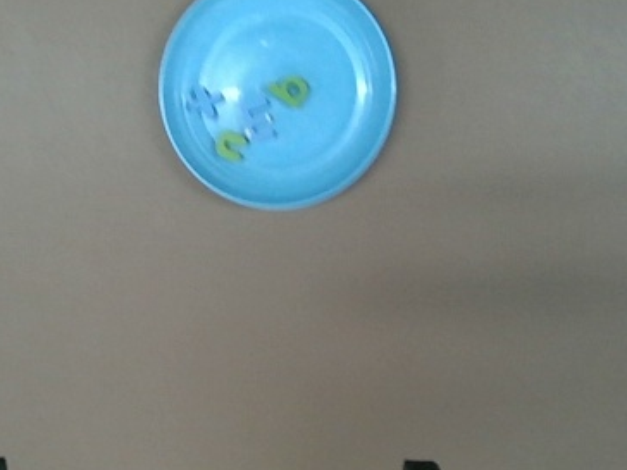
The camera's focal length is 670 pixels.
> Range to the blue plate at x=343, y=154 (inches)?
approx. 23.1 in
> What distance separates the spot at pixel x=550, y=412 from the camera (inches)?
approx. 25.5 in
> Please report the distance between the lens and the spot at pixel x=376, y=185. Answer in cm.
approx. 60.5 cm
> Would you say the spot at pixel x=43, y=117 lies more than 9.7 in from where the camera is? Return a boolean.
true
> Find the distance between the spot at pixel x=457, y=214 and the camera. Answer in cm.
approx. 61.3 cm
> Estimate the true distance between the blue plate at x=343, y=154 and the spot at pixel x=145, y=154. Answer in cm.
approx. 17.7 cm
